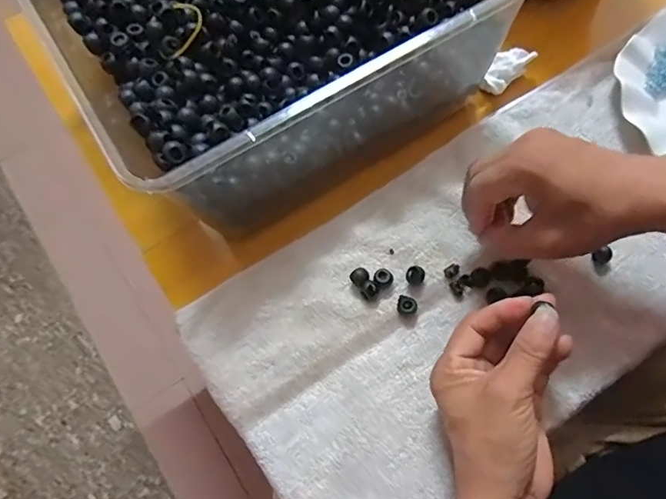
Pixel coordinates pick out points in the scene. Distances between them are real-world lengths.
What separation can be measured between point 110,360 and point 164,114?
0.699 m

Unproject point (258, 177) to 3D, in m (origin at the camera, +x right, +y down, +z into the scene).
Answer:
(-0.050, -0.050, 0.362)

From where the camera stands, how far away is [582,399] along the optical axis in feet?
1.142

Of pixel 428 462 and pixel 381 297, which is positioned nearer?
pixel 428 462

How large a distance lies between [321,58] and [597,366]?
0.327m

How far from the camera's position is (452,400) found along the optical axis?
0.997 feet

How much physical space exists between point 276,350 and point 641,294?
29.1 centimetres

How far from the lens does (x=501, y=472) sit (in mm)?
267

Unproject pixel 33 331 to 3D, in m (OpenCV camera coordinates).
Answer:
(-0.541, 0.152, 0.968)

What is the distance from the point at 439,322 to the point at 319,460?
0.447ft

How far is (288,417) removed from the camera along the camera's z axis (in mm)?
366

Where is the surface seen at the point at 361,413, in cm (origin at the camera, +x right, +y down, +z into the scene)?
(2.2, 12.2, 36.1)

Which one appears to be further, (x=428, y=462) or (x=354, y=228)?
(x=354, y=228)

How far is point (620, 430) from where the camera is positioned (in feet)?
1.302

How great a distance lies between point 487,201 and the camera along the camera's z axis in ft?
1.074

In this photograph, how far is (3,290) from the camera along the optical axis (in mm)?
1012

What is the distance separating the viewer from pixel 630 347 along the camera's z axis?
14.00 inches

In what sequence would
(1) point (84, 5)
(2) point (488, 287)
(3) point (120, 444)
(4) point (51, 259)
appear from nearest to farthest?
(2) point (488, 287) < (1) point (84, 5) < (3) point (120, 444) < (4) point (51, 259)

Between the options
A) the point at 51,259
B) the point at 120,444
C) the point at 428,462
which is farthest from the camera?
the point at 51,259

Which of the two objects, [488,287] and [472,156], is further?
[472,156]

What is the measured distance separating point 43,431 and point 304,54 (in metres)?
0.825

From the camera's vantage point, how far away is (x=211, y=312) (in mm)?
400

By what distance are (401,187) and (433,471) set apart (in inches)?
9.02
